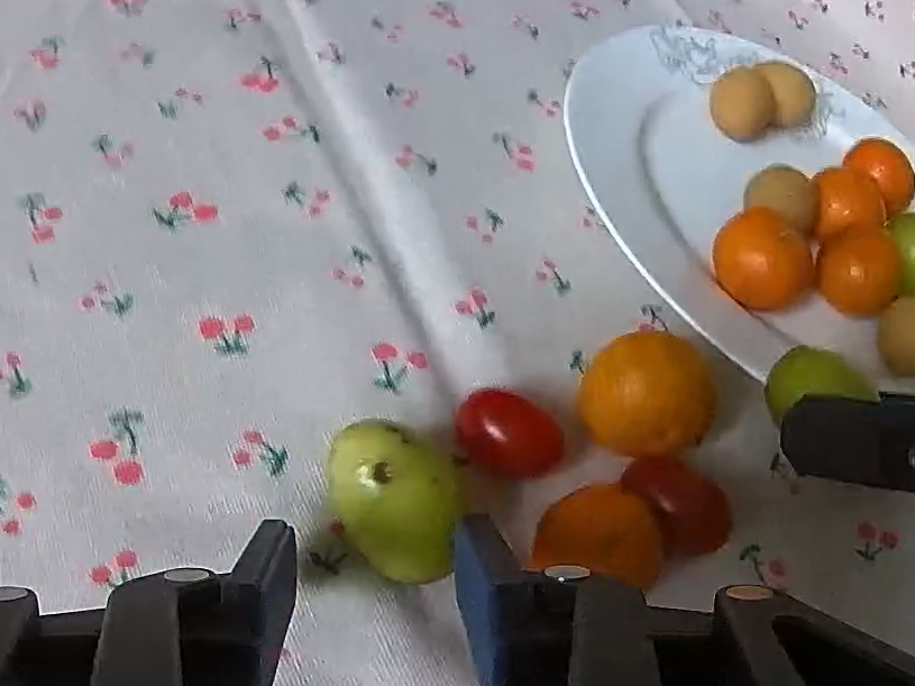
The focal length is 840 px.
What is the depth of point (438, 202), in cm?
25.2
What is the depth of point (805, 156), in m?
0.309
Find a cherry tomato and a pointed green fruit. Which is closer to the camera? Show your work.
Cherry tomato: at (508, 432), depth ≈ 19.4 cm
Pointed green fruit: at (393, 517), depth ≈ 16.2 cm
Comparison: 16.2 < 19.4
Answer: pointed green fruit
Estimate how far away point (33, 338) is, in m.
0.199
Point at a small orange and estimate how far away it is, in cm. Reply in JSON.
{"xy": [601, 533], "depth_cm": 17.0}
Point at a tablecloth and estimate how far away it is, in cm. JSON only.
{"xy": [39, 236], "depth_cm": 21.9}
